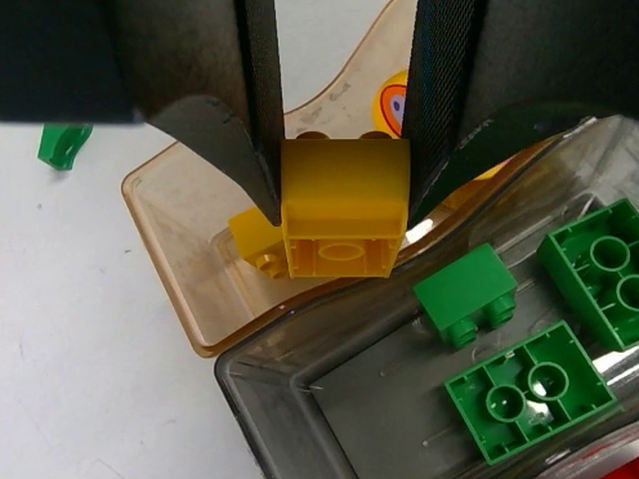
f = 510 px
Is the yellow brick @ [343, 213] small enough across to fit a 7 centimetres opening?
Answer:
yes
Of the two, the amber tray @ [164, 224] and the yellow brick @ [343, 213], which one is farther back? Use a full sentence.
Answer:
In terms of distance to the camera, between the amber tray @ [164, 224] and the yellow brick @ [343, 213] the larger belongs to the amber tray.
